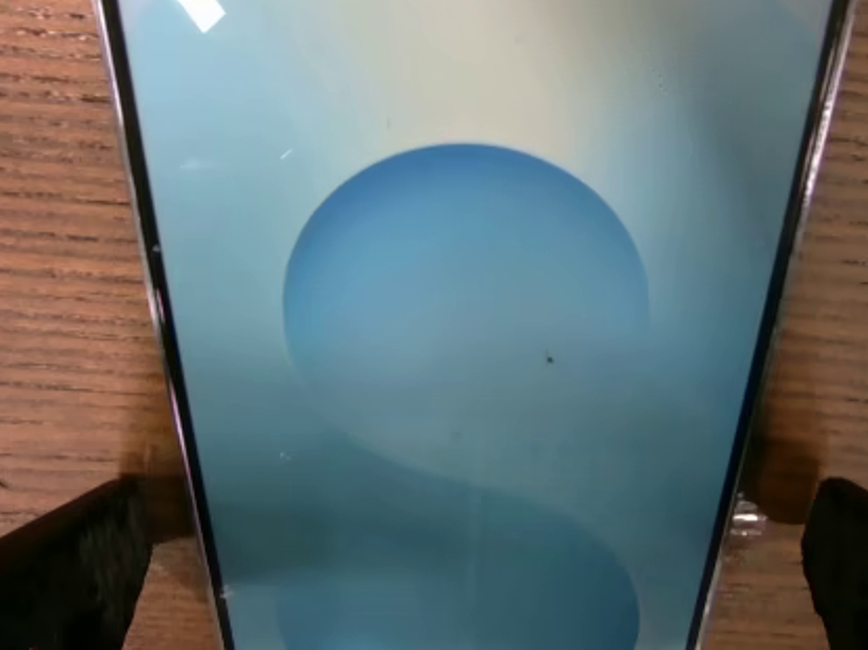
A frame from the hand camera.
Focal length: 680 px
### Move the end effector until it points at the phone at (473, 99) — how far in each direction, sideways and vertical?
0 millimetres left, 57 millimetres up

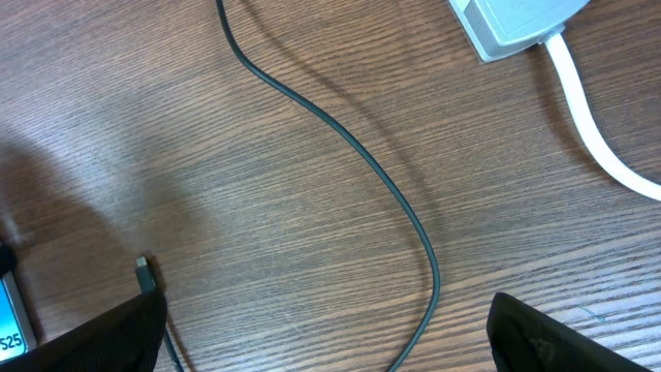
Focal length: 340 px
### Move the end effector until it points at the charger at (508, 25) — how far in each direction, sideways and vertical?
90 millimetres right, 75 millimetres up

